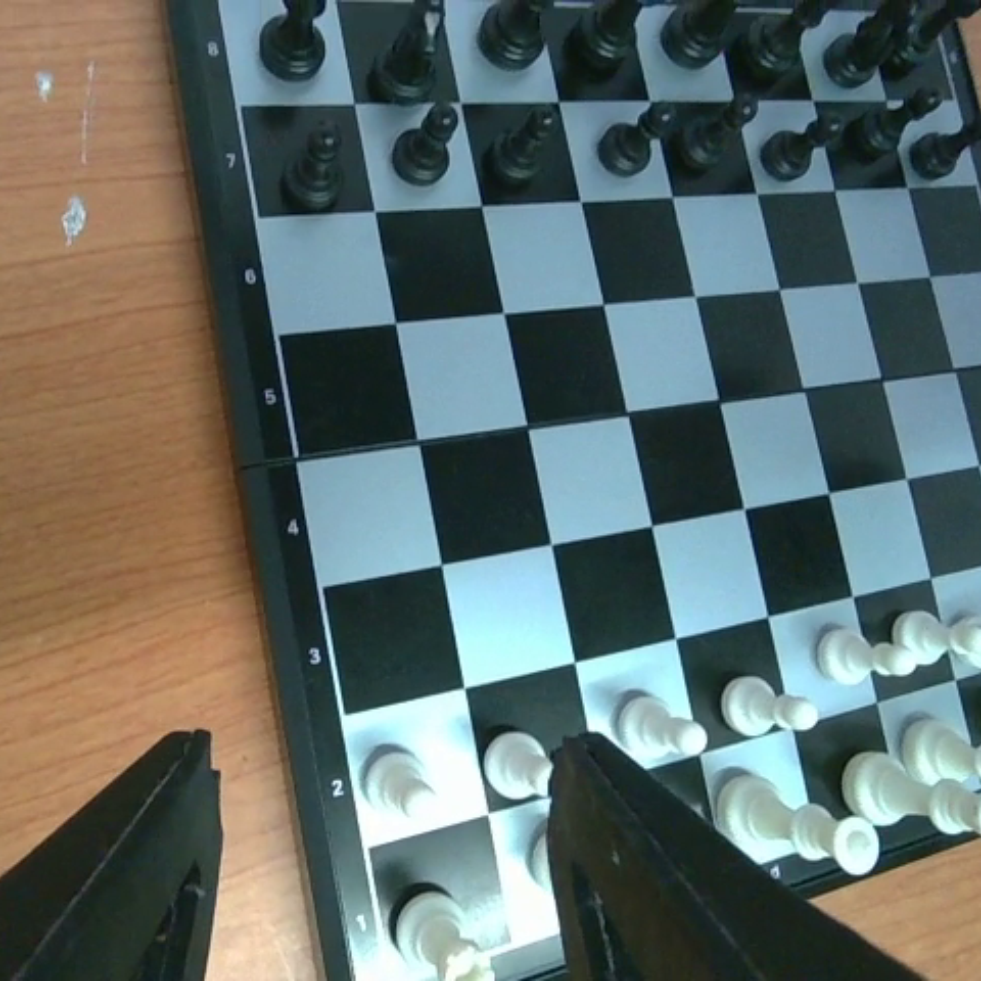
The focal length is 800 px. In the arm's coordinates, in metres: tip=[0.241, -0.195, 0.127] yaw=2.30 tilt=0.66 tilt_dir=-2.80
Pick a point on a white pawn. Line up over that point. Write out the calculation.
White pawn: pixel (753, 706)
Going straight down, the gripper lands at: (264, 708)
Gap right in the image ~ 0.128 m
Gap up in the image ~ -0.001 m
Image right, in the arm's axes = (cos(yaw), sin(yaw)) = (cos(2.30), sin(2.30)) = (-0.666, 0.746)
Image up, in the arm's axes = (-sin(yaw), cos(yaw)) = (-0.746, -0.666)
Move = gap right * image right + gap up * image up = 0.128 * (-0.666, 0.746) + (-0.001) * (-0.746, -0.666) = (-0.085, 0.096) m
Goal = tip + move = (0.241, -0.195) + (-0.085, 0.096) = (0.156, -0.099) m
Length of the move = sqrt((-0.085)**2 + 0.096**2) = 0.128 m
Lined up already (within 0.02 m)? 0.128 >= 0.02, so no
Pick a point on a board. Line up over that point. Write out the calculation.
Board: pixel (589, 438)
Going straight down, the gripper lands at: (264, 708)
Gap right in the image ~ 0.087 m
Gap up in the image ~ 0.071 m
Image right, in the arm's axes = (cos(yaw), sin(yaw)) = (cos(2.30), sin(2.30)) = (-0.666, 0.746)
Image up, in the arm's axes = (-sin(yaw), cos(yaw)) = (-0.746, -0.666)
Move = gap right * image right + gap up * image up = 0.087 * (-0.666, 0.746) + 0.071 * (-0.746, -0.666) = (-0.111, 0.018) m
Goal = tip + move = (0.241, -0.195) + (-0.111, 0.018) = (0.130, -0.177) m
Length of the move = sqrt((-0.111)**2 + 0.018**2) = 0.112 m
Lined up already (within 0.02 m)? 0.112 >= 0.02, so no
